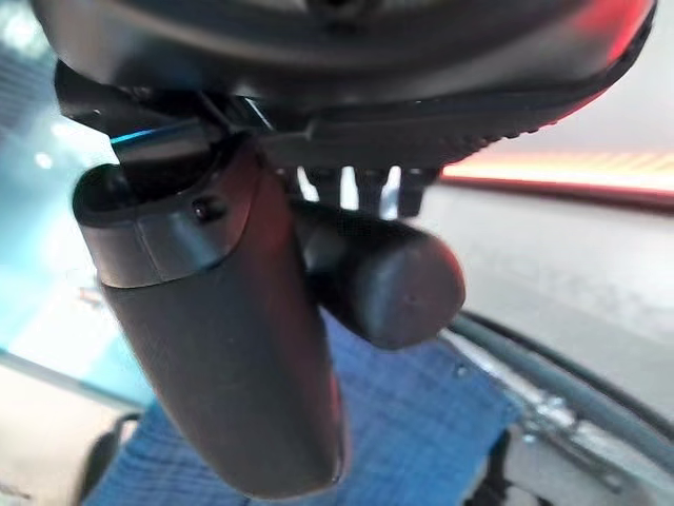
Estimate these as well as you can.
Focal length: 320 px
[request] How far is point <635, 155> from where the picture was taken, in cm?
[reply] 66.1 cm.
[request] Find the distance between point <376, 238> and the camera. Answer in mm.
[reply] 86 mm.
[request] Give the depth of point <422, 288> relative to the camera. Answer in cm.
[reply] 8.5 cm.
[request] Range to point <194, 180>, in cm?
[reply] 6.1 cm.
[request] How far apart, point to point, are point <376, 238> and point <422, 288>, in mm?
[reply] 18 mm.
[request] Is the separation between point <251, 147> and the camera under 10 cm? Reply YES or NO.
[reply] YES.
